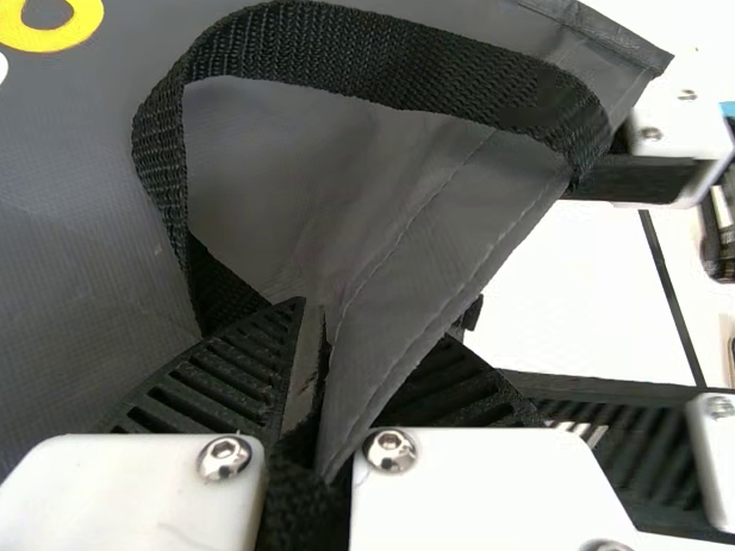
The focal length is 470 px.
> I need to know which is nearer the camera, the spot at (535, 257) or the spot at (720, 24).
The spot at (535, 257).
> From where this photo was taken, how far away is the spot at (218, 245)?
About 16.5 cm.
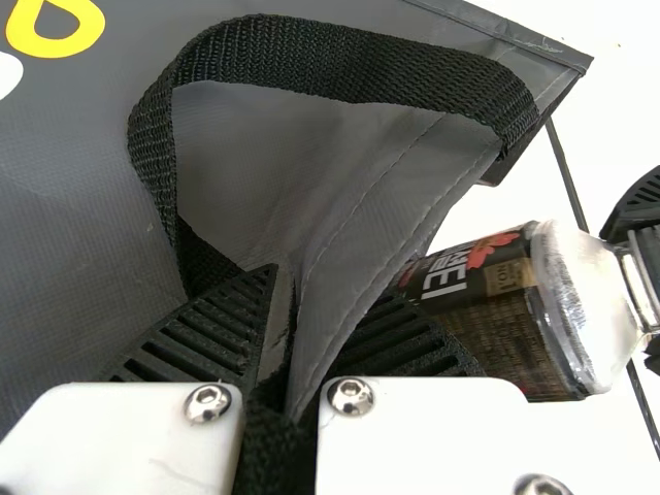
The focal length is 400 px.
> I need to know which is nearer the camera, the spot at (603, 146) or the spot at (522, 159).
The spot at (522, 159).
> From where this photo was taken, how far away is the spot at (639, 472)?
About 43.3 cm.
